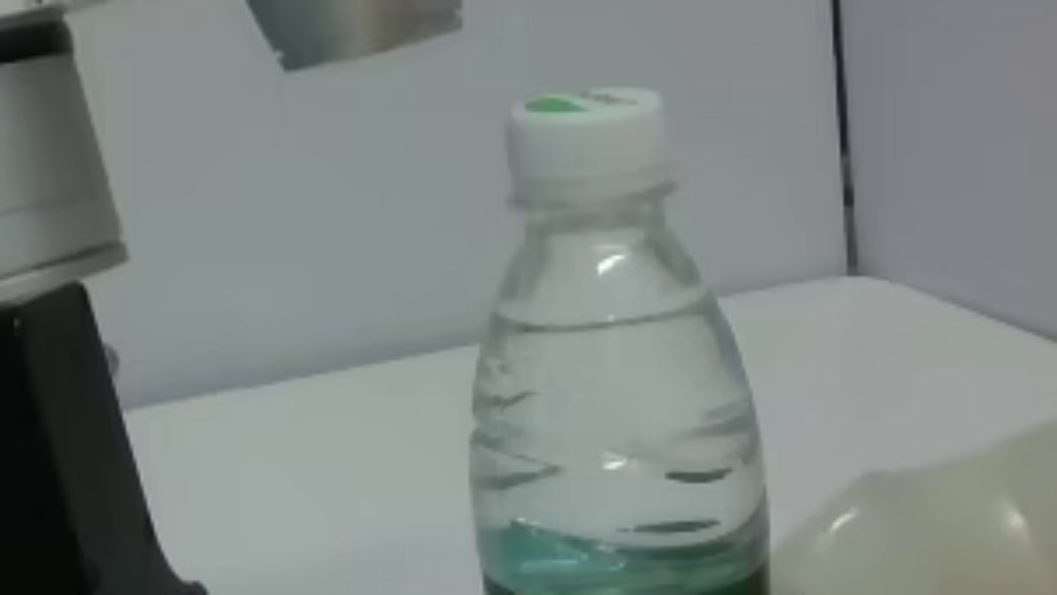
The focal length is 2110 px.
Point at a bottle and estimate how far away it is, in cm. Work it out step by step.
Pixel: (614, 446)
Opposite edges: (480, 543), (763, 517)
Size in the image = sqrt((763 - 480)**2 + (543 - 517)**2) = 284 px
Actual size ~ 5.7 cm
Depth = focal length * actual size / size in the image = 2110 * 5.7 / 284 = 42.3 cm
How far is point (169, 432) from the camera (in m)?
0.846
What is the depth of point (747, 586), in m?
0.426
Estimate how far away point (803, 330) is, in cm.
87.5
